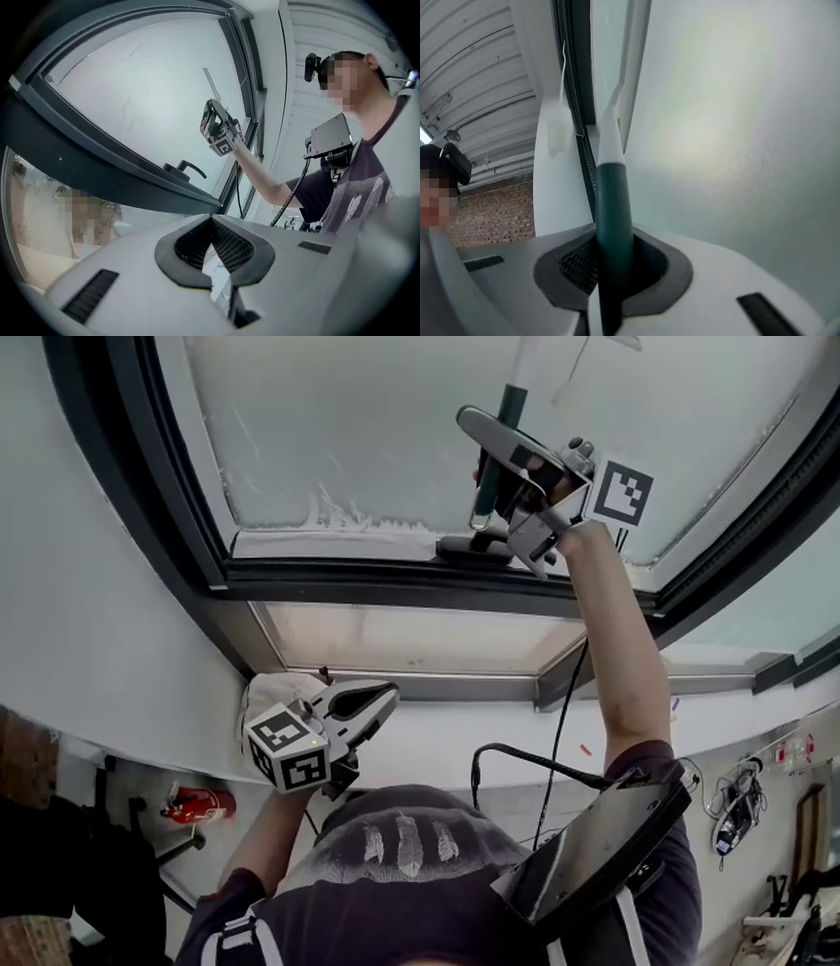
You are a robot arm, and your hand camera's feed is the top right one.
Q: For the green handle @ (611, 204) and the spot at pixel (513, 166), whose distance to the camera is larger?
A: spot at pixel (513, 166)
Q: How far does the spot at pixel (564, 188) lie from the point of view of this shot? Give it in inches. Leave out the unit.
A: 19.3
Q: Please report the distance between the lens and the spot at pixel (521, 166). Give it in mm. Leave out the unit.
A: 1363
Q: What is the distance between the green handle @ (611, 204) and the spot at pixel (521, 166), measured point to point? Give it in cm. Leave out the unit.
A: 194.6
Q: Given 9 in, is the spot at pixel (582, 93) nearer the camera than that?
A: Nope.
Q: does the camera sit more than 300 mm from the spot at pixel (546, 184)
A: Yep.
